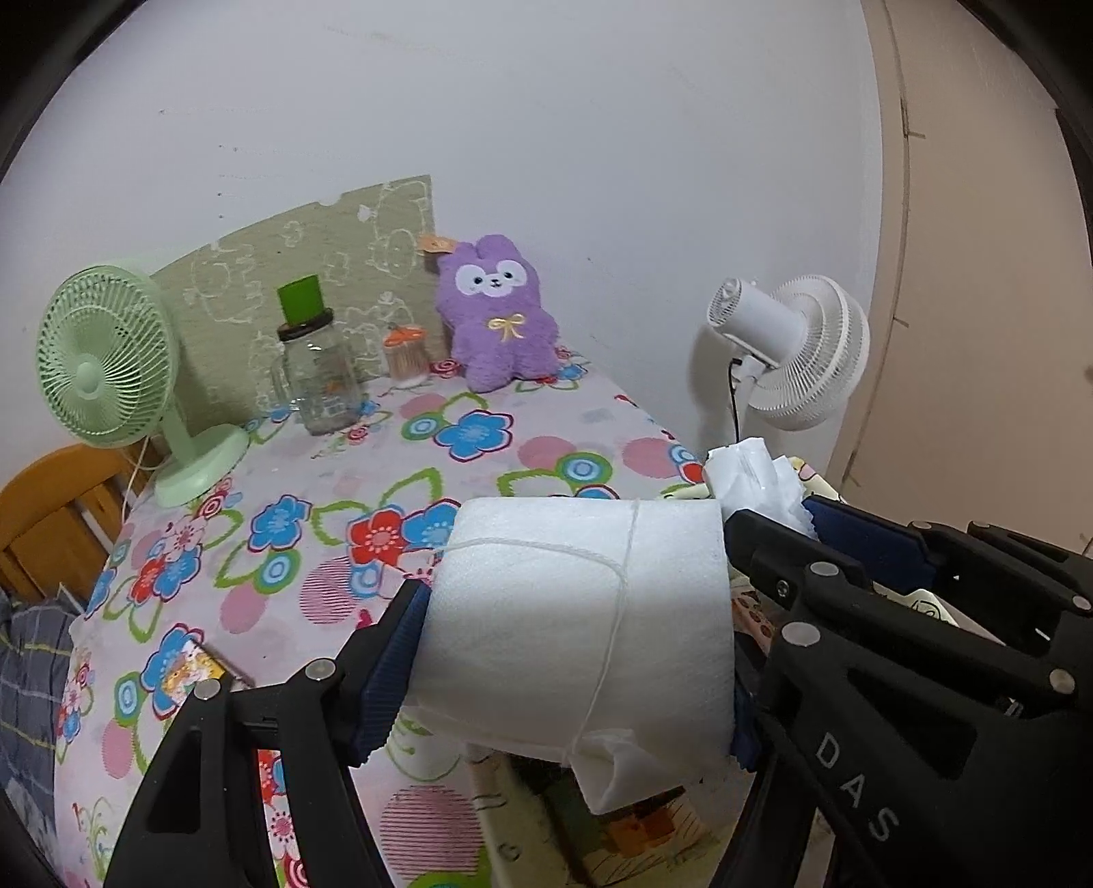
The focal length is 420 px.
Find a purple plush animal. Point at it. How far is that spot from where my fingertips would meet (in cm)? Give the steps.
Where the fingertips would meet: pixel (550, 586), depth: about 13.1 cm
Purple plush animal: pixel (487, 291), depth: about 47.4 cm
Forward = object depth - fingertip depth = 47.4 - 13.1 = 34.3 cm
Right of the fingertips: about -7.7 cm
Down from the fingertips: about -26.1 cm
Total distance = sqrt(forward^2 + right^2 + down^2) = sqrt(34.3^2 + (-7.7)^2 + (-26.1)^2) = 43.8 cm
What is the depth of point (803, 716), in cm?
4.6
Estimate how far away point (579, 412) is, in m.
0.446
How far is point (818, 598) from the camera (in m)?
0.067
